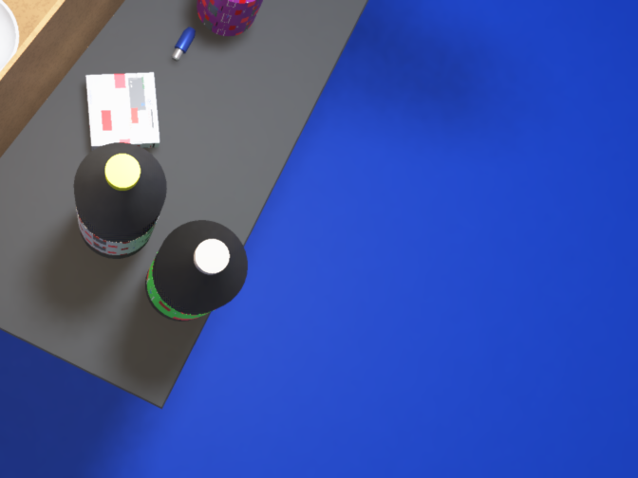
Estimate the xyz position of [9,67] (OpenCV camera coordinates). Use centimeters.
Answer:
(-29.8, -16.5, 90.3)

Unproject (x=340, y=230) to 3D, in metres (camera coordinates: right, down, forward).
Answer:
(0.047, -0.018, 2.105)

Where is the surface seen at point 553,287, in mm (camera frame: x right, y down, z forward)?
(539, 113, 2203)

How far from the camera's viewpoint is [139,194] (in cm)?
86.1

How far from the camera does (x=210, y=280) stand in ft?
2.82

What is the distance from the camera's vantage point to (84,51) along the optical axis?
1.14 meters

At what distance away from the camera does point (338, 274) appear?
2.09m

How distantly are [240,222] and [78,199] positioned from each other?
0.30 m

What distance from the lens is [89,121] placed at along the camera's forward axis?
1.11 meters

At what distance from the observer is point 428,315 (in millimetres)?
2126

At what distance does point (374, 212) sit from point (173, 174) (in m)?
1.03

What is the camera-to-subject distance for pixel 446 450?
6.875 ft

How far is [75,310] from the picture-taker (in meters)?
1.10

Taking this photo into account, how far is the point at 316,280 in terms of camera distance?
207.8 centimetres
